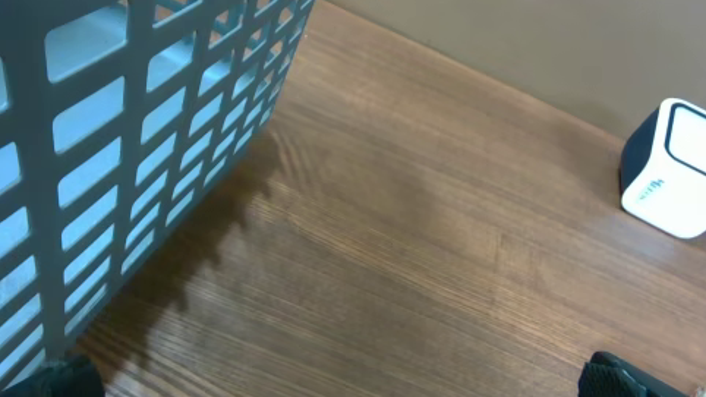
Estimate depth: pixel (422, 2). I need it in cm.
59.5 centimeters.
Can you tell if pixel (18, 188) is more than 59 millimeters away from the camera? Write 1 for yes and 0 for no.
1
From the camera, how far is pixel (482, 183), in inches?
18.0 inches.
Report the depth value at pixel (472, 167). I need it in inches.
18.5 inches.
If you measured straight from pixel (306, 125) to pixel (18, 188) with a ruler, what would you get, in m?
0.329 meters.
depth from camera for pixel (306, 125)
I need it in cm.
43.5 centimeters.
